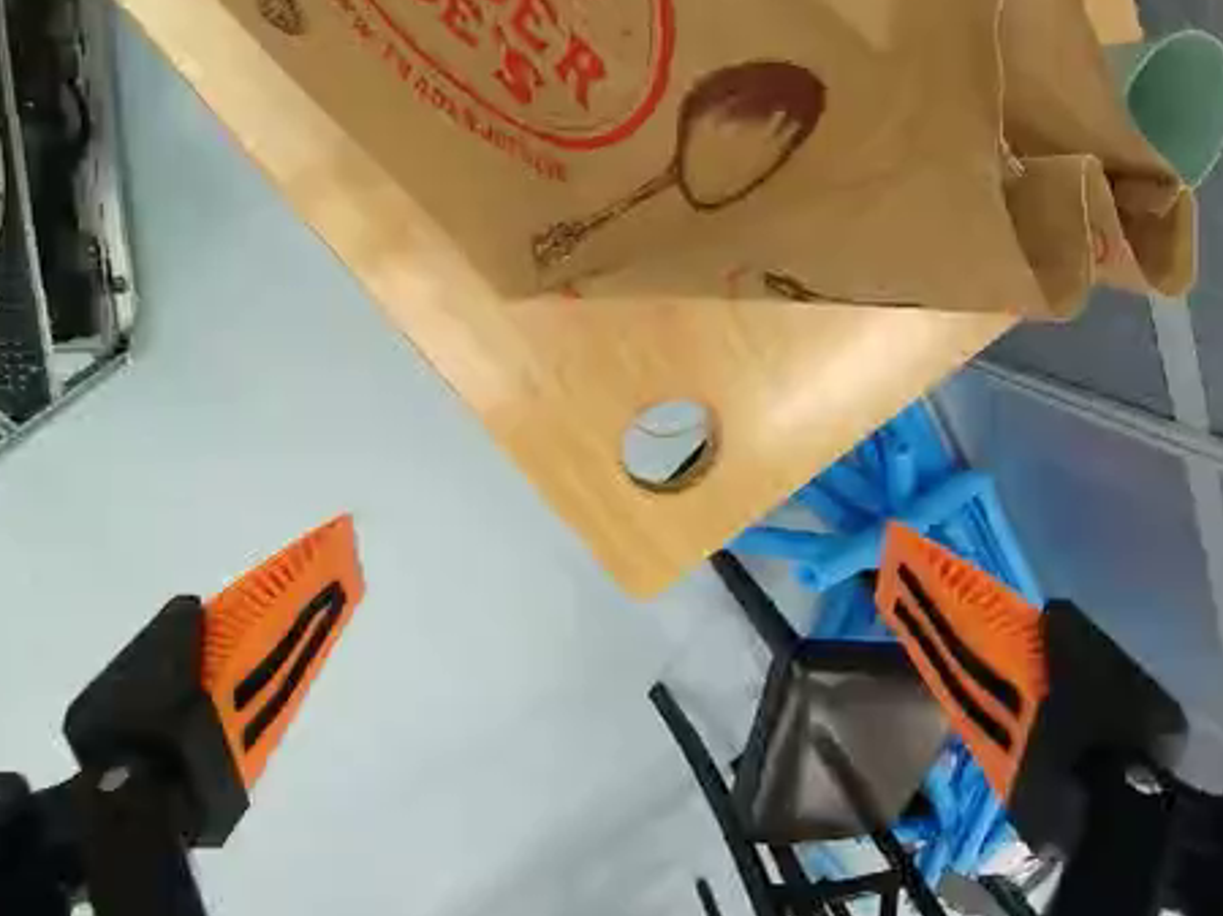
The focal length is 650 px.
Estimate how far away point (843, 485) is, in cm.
136.7
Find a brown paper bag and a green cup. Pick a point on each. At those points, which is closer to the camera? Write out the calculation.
Brown paper bag: at (686, 6), depth ≈ 19.1 cm
Green cup: at (1175, 77), depth ≈ 36.6 cm
Comparison: 19.1 < 36.6
Closer to the camera: brown paper bag
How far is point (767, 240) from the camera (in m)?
0.193
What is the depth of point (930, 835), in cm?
162.1
